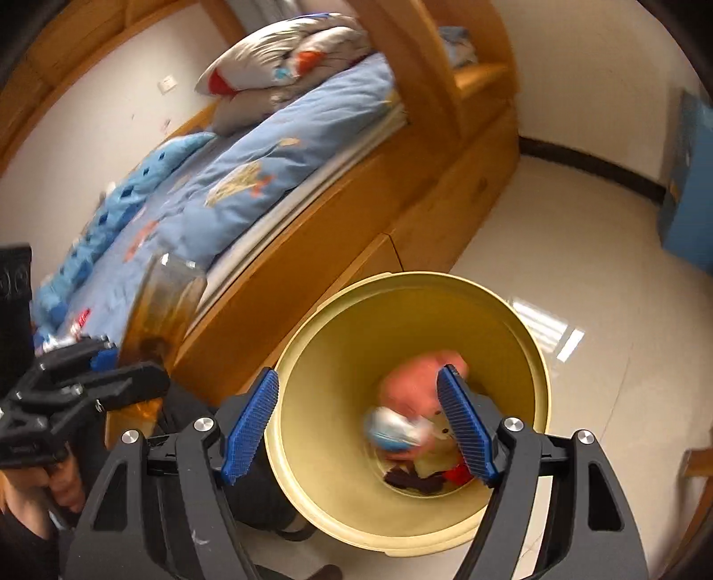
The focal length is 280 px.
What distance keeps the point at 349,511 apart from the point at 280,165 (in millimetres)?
419

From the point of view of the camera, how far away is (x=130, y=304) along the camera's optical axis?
11.44 inches

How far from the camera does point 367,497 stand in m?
0.295

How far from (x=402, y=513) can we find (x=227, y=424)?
11.69 inches

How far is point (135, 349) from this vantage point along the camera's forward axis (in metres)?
0.093

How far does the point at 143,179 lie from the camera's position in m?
0.905

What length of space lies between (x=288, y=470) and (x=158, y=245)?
379 millimetres

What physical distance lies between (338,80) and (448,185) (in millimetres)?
364

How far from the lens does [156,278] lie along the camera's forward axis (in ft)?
0.306

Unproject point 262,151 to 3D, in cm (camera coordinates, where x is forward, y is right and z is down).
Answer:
(38.1, -15.1, -24.2)

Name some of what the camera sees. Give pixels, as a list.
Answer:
- bin (535, 339)

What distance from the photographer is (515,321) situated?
0.223m

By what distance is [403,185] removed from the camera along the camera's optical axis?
41.2cm

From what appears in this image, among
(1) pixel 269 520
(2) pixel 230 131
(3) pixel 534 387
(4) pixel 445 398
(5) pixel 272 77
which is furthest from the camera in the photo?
(2) pixel 230 131

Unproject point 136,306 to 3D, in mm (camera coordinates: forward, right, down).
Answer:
(90, -94, 3)

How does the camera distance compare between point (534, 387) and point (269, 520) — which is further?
point (269, 520)

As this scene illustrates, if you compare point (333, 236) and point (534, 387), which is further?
point (333, 236)

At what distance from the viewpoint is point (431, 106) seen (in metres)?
0.334
